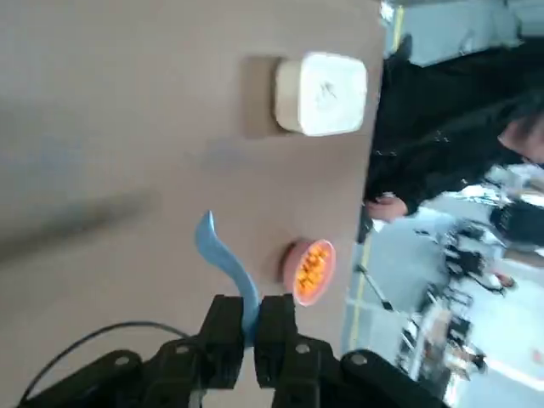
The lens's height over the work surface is 13.7 inches.
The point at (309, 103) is 2.6 inches above the work surface.
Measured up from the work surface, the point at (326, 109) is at 2.7 inches.
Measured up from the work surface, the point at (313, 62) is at 2.5 inches.
